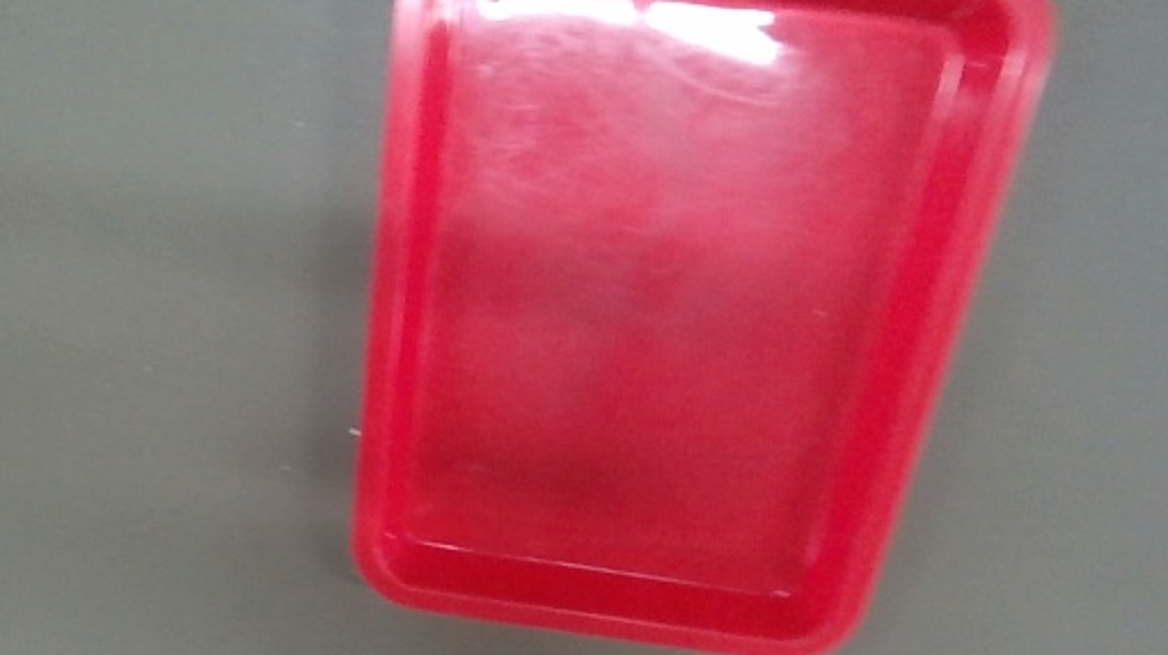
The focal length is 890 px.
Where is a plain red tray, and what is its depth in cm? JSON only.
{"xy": [699, 152], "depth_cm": 40.2}
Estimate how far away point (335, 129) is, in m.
0.41
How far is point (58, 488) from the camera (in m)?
0.50
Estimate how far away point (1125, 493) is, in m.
0.44
